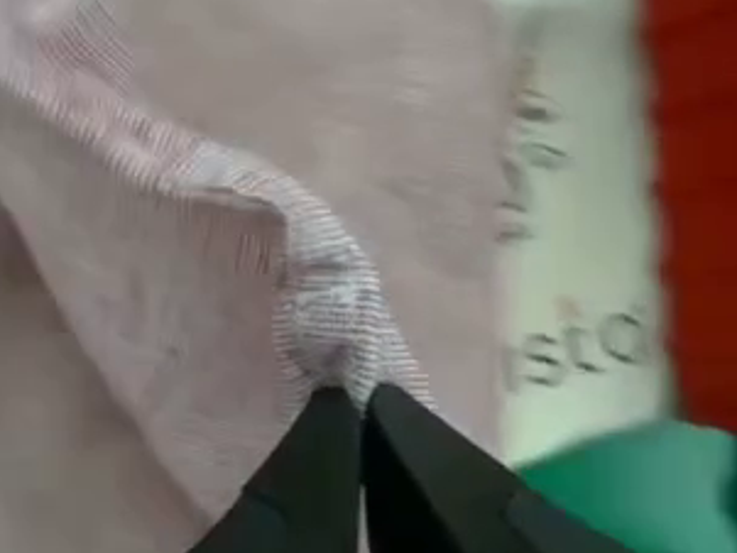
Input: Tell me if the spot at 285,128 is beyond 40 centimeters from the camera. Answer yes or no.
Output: no
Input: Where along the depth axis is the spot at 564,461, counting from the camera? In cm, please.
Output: approx. 32.0 centimeters
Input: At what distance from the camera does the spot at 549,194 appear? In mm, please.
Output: approx. 322 millimeters
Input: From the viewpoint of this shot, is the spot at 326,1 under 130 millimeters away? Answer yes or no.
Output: no
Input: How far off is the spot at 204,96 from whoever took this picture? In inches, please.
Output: approx. 10.0 inches
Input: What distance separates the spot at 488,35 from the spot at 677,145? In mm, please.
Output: approx. 91 millimeters
